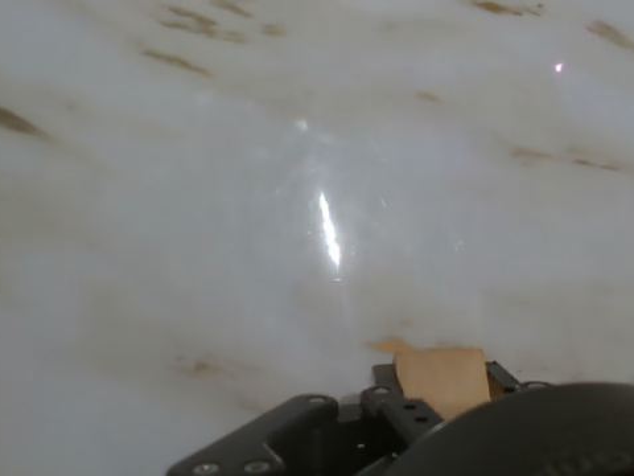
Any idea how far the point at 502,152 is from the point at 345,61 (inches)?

My estimate is 2.9 in.

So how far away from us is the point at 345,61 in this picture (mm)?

247 mm from the camera.

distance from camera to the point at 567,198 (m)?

0.233 m or so.

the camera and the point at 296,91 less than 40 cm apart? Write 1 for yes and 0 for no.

1

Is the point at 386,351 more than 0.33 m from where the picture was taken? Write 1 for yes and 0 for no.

0

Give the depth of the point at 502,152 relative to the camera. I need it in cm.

23.8 cm or so.

